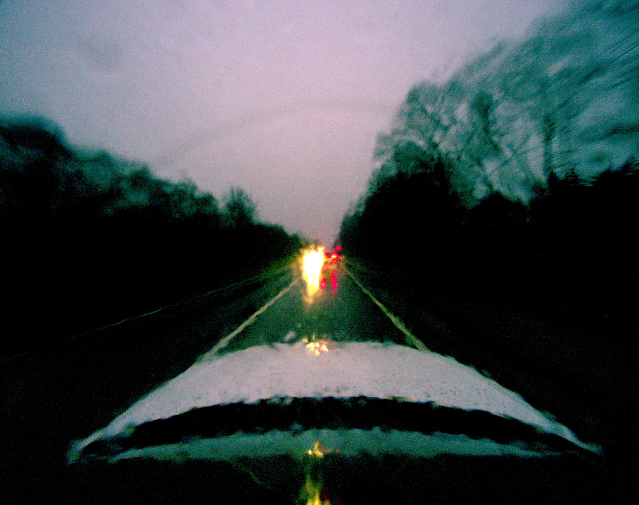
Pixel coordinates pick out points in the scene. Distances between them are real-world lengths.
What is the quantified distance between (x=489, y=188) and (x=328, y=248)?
19.5 metres

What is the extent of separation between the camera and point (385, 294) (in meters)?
8.89

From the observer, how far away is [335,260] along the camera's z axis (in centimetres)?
2160

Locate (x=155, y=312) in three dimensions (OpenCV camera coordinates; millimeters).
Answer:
(-4997, 1805, 7089)

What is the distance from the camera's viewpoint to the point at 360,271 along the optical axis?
60.4 ft

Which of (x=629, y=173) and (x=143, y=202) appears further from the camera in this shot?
(x=143, y=202)

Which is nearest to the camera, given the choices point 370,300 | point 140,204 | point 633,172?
point 370,300

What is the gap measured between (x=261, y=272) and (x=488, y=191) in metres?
22.9

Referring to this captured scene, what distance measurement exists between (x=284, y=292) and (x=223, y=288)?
4044 millimetres

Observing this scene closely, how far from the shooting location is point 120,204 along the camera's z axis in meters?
19.4

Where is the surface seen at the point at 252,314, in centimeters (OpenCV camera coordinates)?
(-186, 161, 619)

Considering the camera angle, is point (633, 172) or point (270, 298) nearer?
point (270, 298)

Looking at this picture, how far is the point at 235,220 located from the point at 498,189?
31853mm

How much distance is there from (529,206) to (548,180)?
6732 millimetres

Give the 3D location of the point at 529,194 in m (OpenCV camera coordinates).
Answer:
(15.16, -4.12, 17.62)

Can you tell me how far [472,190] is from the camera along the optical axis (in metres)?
22.2

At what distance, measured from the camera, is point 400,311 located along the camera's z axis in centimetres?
651

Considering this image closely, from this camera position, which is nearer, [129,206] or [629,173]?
[629,173]

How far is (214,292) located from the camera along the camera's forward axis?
1042 centimetres

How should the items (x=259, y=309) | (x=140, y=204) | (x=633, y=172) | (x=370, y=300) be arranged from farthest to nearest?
(x=140, y=204), (x=633, y=172), (x=370, y=300), (x=259, y=309)

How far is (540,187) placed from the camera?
21826mm

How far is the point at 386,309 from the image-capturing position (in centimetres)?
640

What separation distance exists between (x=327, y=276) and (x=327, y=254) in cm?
197
